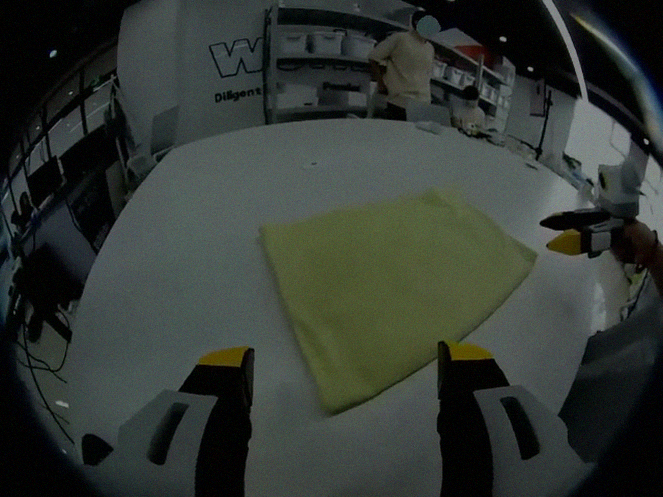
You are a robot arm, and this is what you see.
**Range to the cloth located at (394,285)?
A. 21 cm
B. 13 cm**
A.

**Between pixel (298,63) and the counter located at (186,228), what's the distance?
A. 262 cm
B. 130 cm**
A.

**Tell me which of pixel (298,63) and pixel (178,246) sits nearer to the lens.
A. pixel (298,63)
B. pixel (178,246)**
B.

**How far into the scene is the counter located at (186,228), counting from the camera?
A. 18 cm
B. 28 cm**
B.

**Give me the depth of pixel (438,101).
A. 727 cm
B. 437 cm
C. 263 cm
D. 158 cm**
C.

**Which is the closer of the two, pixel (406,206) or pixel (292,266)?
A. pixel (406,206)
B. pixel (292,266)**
B.

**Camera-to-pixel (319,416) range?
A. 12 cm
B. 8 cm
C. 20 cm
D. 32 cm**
A.

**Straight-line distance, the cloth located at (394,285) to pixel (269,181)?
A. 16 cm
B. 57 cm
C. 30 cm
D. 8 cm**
C.

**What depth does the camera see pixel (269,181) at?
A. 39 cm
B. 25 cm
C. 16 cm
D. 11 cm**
A.

